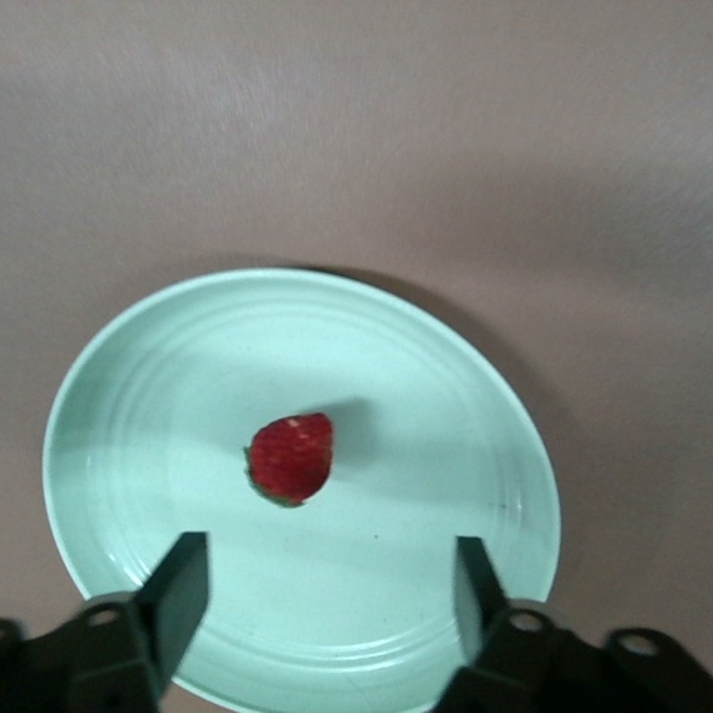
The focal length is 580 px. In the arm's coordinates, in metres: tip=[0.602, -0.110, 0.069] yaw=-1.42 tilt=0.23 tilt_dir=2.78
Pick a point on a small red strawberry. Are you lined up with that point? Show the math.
Small red strawberry: pixel (291, 452)
Going straight down, the gripper lands at: (361, 468)
Gap right in the picture ≈ -0.019 m
Gap up in the picture ≈ 0.023 m
Picture right, in the arm's axes = (cos(yaw), sin(yaw)) = (cos(-1.42), sin(-1.42)) = (0.150, -0.989)
Picture up, in the arm's axes = (-sin(yaw), cos(yaw)) = (0.989, 0.150)
Move = gap right × picture right + gap up × picture up = -0.019 × (0.150, -0.989) + 0.023 × (0.989, 0.150) = (0.020, 0.022) m
New position = tip + move = (0.602, -0.110) + (0.020, 0.022) = (0.622, -0.088) m
Length of the move = √(0.020² + 0.022²) = 0.030 m
Lined up (within 0.02 m)? 0.030 ≥ 0.02, so no
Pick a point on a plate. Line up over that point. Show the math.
Plate: pixel (330, 615)
Going straight down, the gripper lands at: (361, 468)
Gap right in the picture ≈ -0.015 m
Gap up in the picture ≈ -0.073 m
Picture right, in the arm's axes = (cos(yaw), sin(yaw)) = (cos(-1.42), sin(-1.42)) = (0.150, -0.989)
Picture up, in the arm's axes = (-sin(yaw), cos(yaw)) = (0.989, 0.150)
Move = gap right × picture right + gap up × picture up = -0.015 × (0.150, -0.989) + (-0.073) × (0.989, 0.150) = (-0.074, 0.004) m
New position = tip + move = (0.602, -0.110) + (-0.074, 0.004) = (0.528, -0.106) m
Length of the move = √((-0.074)² + 0.004²) = 0.074 m
Lined up before moving (within 0.02 m)? 0.074 ≥ 0.02, so no
